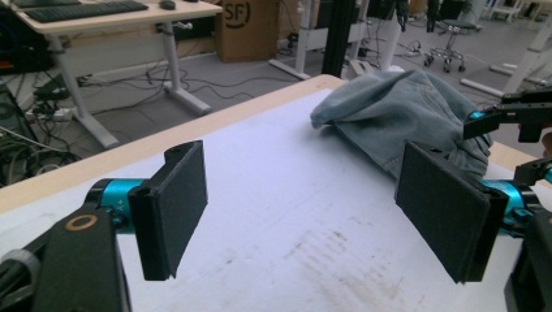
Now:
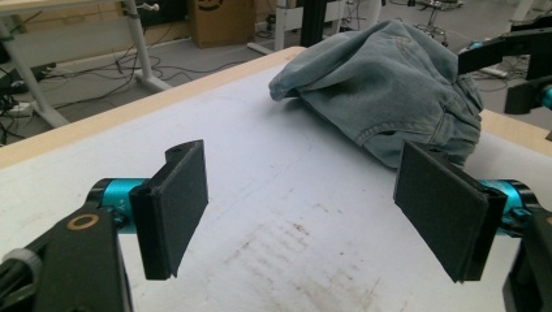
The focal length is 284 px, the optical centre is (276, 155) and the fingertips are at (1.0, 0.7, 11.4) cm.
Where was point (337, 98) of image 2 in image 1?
[368, 129]
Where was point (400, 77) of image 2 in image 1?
[422, 119]
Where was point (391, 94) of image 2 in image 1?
[414, 132]
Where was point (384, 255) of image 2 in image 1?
[406, 260]
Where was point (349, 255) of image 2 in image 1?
[379, 258]
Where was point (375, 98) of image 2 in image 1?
[401, 134]
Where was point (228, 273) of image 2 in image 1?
[287, 265]
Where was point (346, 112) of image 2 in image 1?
[376, 143]
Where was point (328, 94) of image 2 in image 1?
[359, 125]
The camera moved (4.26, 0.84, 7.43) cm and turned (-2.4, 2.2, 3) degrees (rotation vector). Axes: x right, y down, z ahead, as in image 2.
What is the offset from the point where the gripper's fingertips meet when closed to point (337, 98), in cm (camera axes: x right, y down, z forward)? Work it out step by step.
In image 1: (368, 129)
Lens distortion: small
With the camera's turn undone = (368, 129) rotated by (2.4, -2.2, -3) degrees = (355, 113)
Shift in x = 355 - 337 = 18 px
Pixels from centre = 355 - 276 = 79 px
Depth = (focal length * move right - pixels from centre * move ahead) / shift = (284 * 4.26 - 79 * 7.43) / 18 = (1209.84 - 586.97) / 18 = 622.87 / 18 = 34.6 cm
Right of the camera: about 7.5 cm
Down from the camera: about -7.1 cm
From the fingertips = (right, down, depth) - fingertips = (7.5, -7.1, 34.6) - (1.0, 0.7, 11.4) = (6.5, -7.8, 23.2) cm
Is that point where the fingertips would close? no
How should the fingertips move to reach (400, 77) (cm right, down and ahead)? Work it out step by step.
In image 1: (422, 119)
Lens distortion: small
With the camera's turn undone = (422, 119) rotated by (2.4, -2.2, -3) degrees = (407, 100)
Shift in y = 100 - 77 = 23 px
Pixels from centre = 100 - 155 = -55 px
Depth = (focal length * move down - pixels from centre * move ahead) / shift = (284 * 0.84 - (-55) * 7.43) / 23 = (238.56 - (-408.65)) / 23 = 647.21 / 23 = 28.1 cm
Right of the camera: about 12.4 cm
Down from the camera: about -7.9 cm
From the fingertips = (right, down, depth) - fingertips = (12.4, -7.9, 28.1) - (1.0, 0.7, 11.4) = (11.4, -8.6, 16.7) cm
Is that point where the fingertips would close? no
